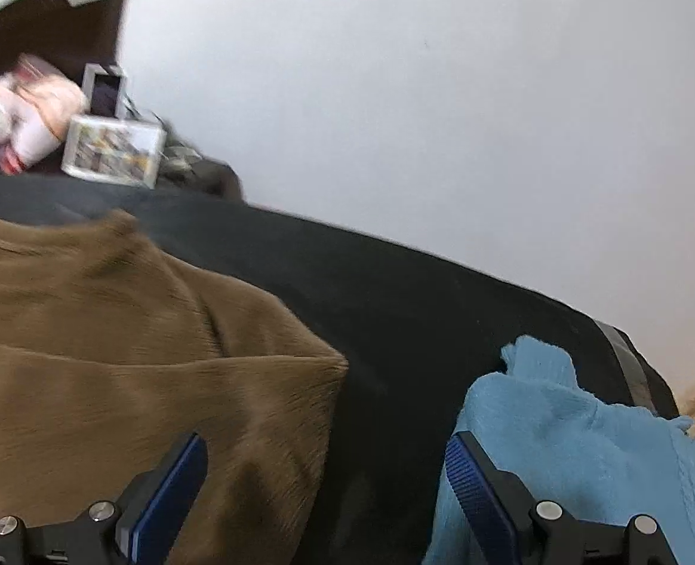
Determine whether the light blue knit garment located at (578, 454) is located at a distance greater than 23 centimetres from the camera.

Nope

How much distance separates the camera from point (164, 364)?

16.4 centimetres

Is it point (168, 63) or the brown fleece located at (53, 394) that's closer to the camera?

The brown fleece located at (53, 394)

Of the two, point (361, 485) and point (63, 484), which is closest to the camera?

Point (63, 484)

